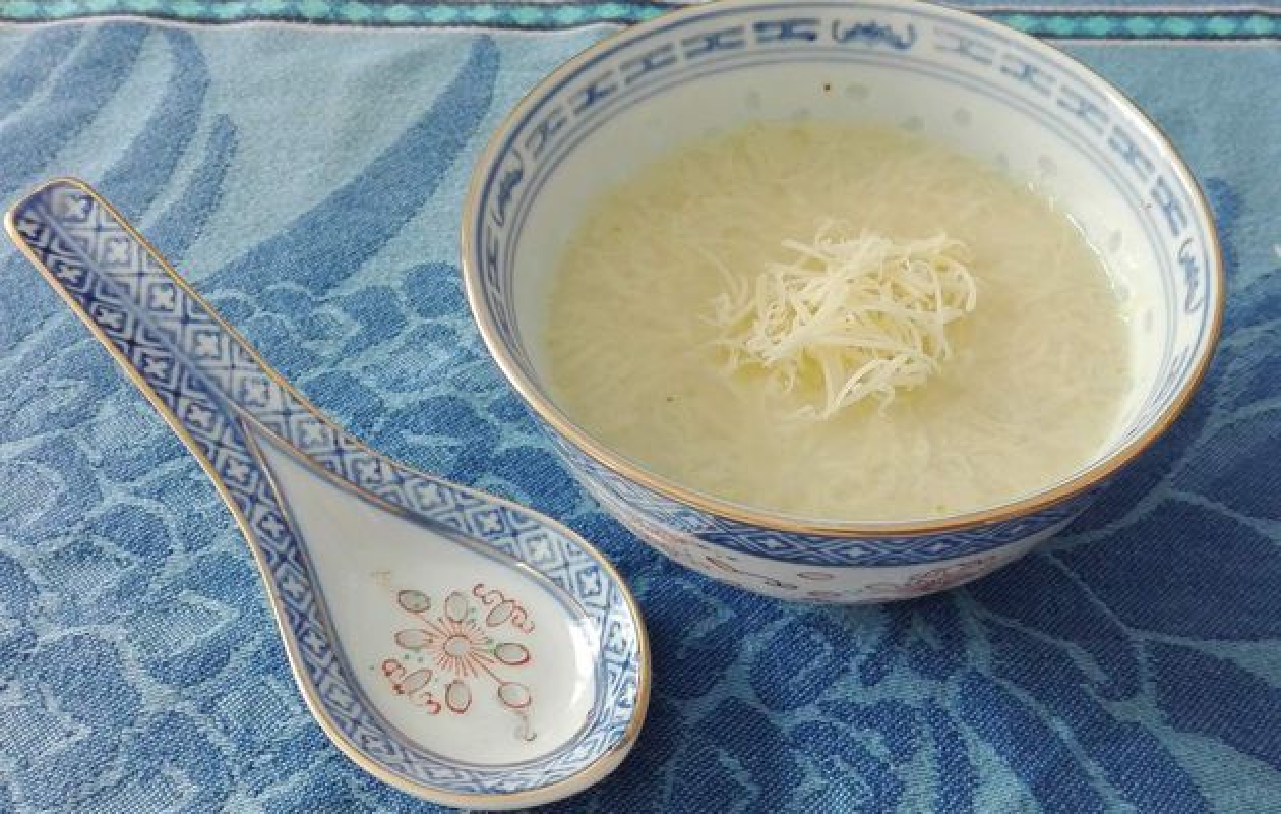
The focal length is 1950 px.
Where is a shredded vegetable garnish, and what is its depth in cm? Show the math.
Position in the image: (848, 316)
Edge pixels: (716, 342), (977, 289)
Apparent size = sqrt((977 - 716)^2 + (342 - 289)^2) = 266 px
Real size ≈ 4.1 cm
Depth = focal length * real size / apparent size = 1950 * 4.1 / 266 = 30.1 cm
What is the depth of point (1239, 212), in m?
0.347
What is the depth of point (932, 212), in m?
0.327
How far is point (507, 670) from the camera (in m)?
0.287
